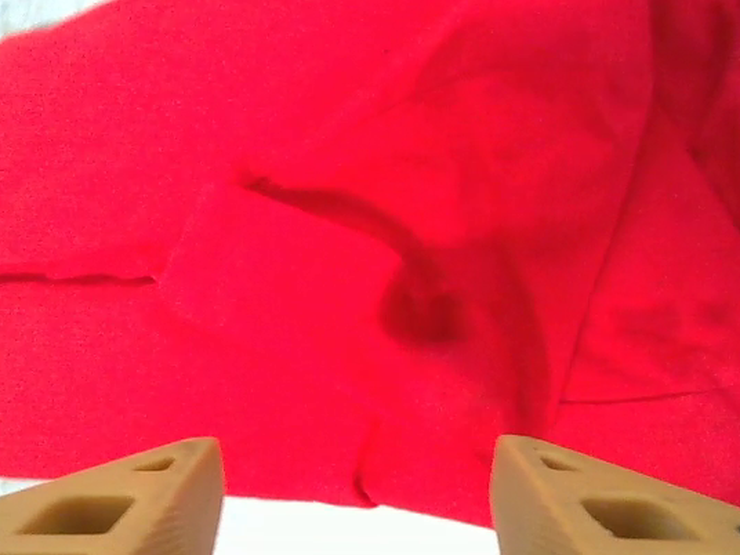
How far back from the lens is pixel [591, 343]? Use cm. 18.1 centimeters.
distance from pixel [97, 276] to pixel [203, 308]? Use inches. Around 3.3 inches, point to point.
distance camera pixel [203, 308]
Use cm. Close to 21.5 centimeters.
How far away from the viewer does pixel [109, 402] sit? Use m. That's 0.263 meters.
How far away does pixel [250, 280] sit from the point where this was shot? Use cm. That's 20.9 centimeters.
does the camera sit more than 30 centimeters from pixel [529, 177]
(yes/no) No
